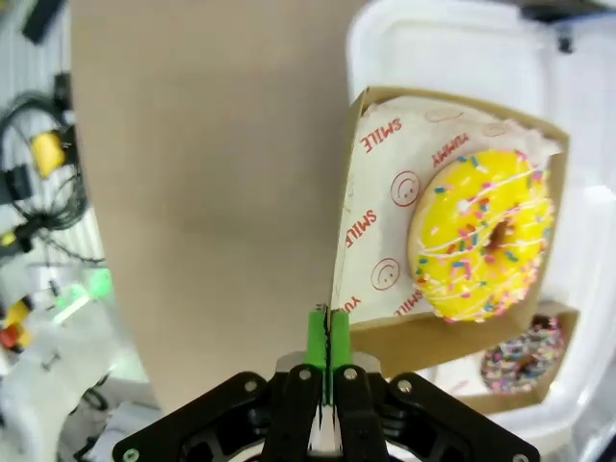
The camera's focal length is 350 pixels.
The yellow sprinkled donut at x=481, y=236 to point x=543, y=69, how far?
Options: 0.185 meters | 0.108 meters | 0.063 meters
0.185 meters
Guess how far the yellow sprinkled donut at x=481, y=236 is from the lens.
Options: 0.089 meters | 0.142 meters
0.142 meters
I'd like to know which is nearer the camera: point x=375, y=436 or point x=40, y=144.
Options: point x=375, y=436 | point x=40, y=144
point x=375, y=436
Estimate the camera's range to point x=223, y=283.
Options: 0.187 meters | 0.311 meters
0.311 meters
